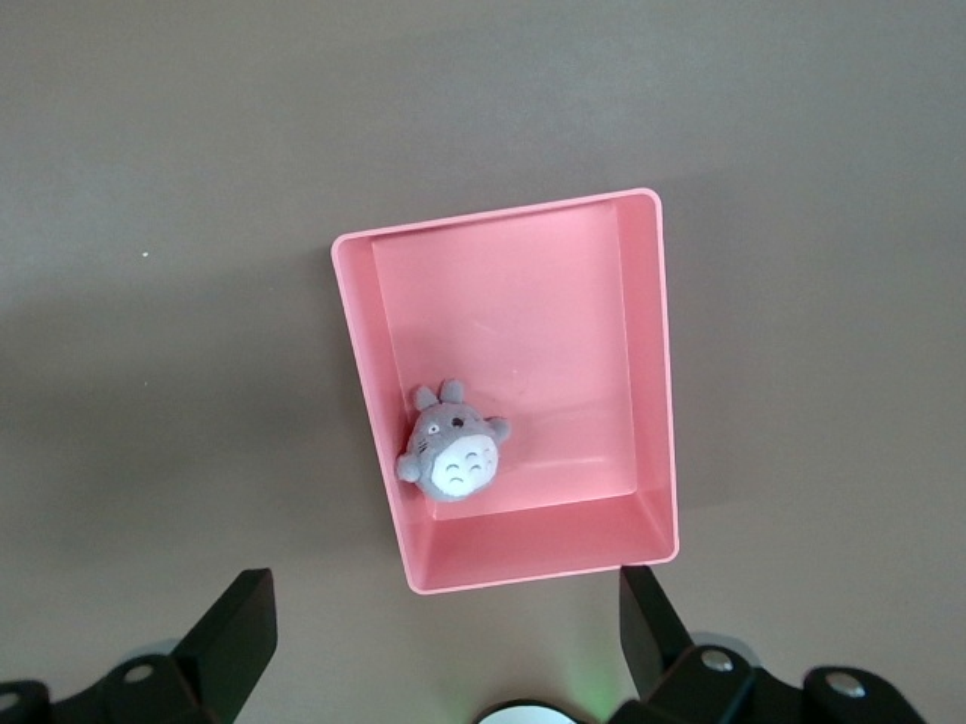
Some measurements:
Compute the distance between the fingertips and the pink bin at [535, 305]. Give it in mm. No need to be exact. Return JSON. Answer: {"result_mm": 396}
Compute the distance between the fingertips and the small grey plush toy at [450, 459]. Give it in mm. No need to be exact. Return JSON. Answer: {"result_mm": 345}
